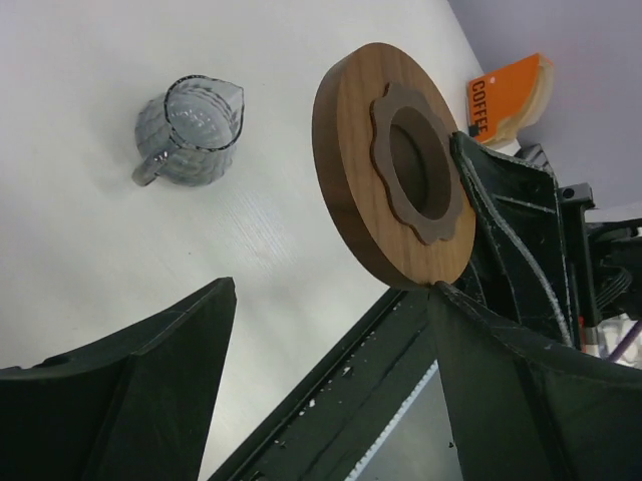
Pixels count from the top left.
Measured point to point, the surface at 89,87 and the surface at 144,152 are 9 cm apart.
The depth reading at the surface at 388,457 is 55 cm.
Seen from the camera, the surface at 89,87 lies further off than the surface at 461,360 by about 30 cm.
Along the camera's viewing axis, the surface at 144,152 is 41 cm out.
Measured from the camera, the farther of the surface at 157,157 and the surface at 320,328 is the surface at 320,328.
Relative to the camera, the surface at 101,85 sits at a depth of 42 cm.
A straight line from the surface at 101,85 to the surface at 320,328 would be 38 cm long.
